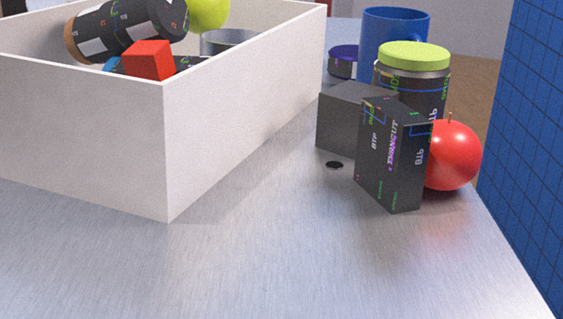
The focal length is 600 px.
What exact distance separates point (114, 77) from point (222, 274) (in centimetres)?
17.2

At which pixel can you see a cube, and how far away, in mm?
(149,60), 558 mm

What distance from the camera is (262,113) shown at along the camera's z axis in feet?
2.11

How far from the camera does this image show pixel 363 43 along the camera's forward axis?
77.8 centimetres

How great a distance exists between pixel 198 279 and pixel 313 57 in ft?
1.32

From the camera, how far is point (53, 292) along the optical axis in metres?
0.41

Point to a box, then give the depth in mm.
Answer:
[392, 153], 515 mm

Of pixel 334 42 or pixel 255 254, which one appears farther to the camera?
pixel 334 42

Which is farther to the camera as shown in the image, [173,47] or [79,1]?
[173,47]

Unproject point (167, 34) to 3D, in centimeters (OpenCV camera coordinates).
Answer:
(-11.7, -12.7, 61.4)

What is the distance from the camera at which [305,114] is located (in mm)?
747

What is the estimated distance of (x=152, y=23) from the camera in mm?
602

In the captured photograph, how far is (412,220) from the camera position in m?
0.52

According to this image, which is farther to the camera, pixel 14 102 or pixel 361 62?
pixel 361 62

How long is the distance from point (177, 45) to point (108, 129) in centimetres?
41.2

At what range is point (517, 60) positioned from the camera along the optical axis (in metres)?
1.25

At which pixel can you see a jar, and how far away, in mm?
(125, 26), 619 mm

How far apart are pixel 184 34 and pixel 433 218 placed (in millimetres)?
317

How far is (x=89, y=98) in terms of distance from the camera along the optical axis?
18.96 inches

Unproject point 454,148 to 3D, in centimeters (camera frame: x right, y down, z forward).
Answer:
(15.4, -1.0, 53.8)

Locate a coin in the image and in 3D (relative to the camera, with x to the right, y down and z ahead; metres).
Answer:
[334,165], at (0.054, 0.006, 0.612)
